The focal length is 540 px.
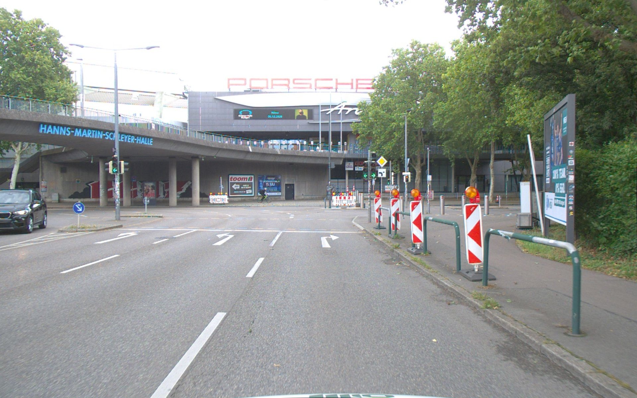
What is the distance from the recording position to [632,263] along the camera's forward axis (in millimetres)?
9636

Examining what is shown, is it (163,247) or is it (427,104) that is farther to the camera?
(427,104)

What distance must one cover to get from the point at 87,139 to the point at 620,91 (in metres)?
36.9

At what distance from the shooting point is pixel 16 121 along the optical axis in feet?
114

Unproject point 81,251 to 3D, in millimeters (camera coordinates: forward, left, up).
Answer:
(13588, 6154, -1351)

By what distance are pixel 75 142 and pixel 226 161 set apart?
25.2m

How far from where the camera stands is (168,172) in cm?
6784

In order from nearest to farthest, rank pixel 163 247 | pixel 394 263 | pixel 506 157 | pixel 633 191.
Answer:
pixel 633 191 < pixel 394 263 < pixel 163 247 < pixel 506 157

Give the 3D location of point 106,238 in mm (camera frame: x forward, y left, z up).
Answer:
(17488, 7078, -1345)

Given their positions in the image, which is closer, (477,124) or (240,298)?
(240,298)

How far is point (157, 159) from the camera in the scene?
6276 centimetres

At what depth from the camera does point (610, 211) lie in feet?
39.2

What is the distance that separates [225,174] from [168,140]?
18264mm

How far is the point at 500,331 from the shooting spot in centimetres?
614

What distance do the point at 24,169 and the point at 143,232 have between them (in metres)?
56.8

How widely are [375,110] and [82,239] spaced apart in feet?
164

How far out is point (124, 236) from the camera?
18.3 m

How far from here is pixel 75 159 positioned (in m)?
62.9

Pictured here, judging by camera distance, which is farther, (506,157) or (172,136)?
(506,157)

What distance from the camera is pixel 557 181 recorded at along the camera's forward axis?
44.1 ft

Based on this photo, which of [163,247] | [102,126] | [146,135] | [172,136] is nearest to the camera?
[163,247]

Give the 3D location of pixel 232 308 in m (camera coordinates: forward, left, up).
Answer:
(7.13, 1.21, -1.43)

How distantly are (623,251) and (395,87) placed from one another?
178 ft
